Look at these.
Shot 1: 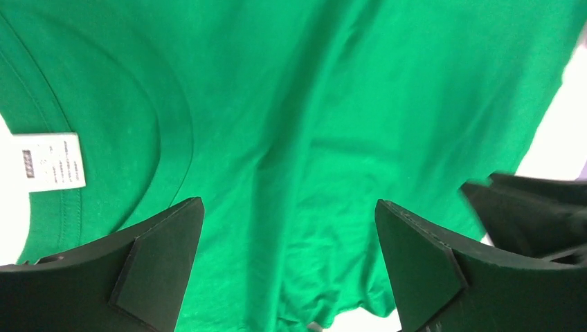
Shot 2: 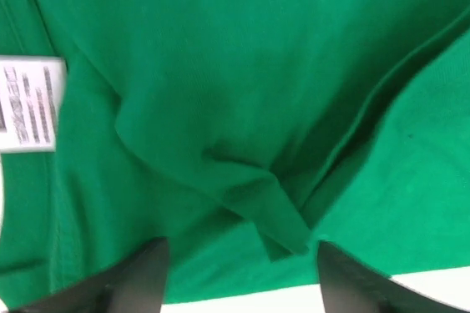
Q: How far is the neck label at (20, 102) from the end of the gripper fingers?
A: 98 millimetres.
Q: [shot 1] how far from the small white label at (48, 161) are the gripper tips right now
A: 137 millimetres.
